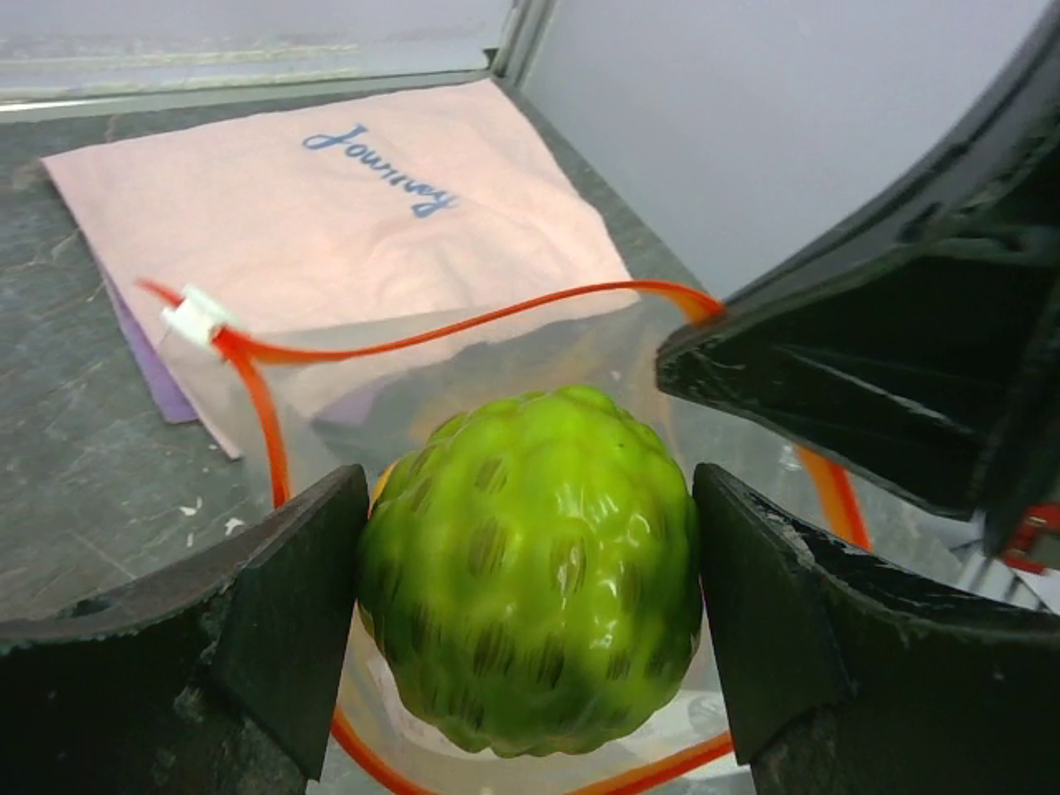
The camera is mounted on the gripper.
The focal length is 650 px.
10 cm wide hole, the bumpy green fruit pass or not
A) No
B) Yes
B) Yes
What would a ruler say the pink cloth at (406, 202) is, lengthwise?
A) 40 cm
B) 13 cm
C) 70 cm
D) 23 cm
A) 40 cm
